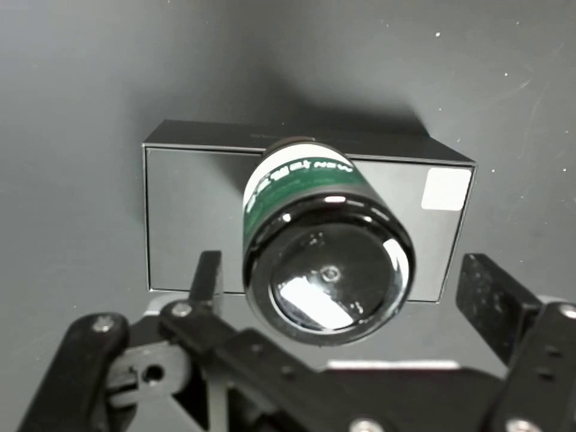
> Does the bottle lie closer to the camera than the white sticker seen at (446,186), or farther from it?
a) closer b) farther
a
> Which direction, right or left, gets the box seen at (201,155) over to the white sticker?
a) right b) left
a
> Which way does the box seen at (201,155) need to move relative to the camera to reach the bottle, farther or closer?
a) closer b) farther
a
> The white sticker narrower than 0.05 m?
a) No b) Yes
b
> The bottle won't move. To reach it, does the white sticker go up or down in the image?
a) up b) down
b
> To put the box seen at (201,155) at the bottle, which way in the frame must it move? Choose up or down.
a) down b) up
a
